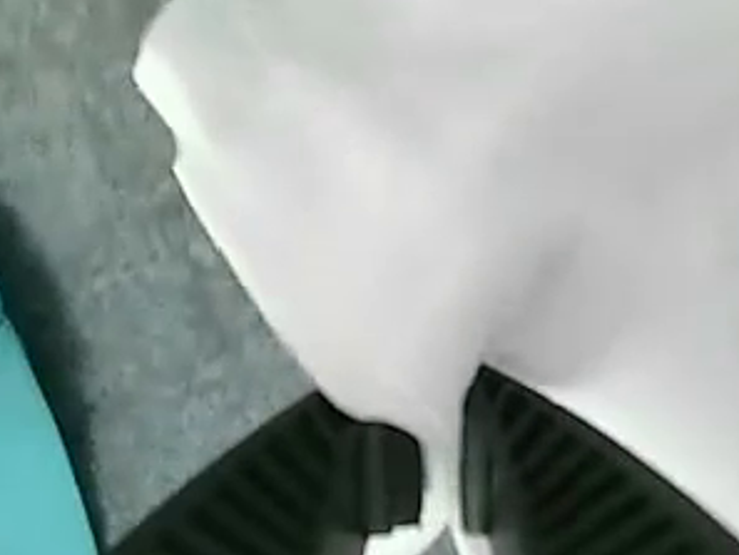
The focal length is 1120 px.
Give me the range from the camera to the spot at pixel <643, 548>.
a. 0.098 metres
b. 0.371 metres
c. 0.722 metres
d. 0.191 metres

a. 0.098 metres

How far into the scene is the spot at pixel <272, 337>, counting from the camera?
a. 0.386 metres
b. 1.116 metres
c. 0.227 metres
d. 0.656 metres

c. 0.227 metres

How much further from the lens than the spot at pixel <304, 451> is the spot at pixel <38, 18>?
a. 0.093 metres
b. 0.149 metres

a. 0.093 metres

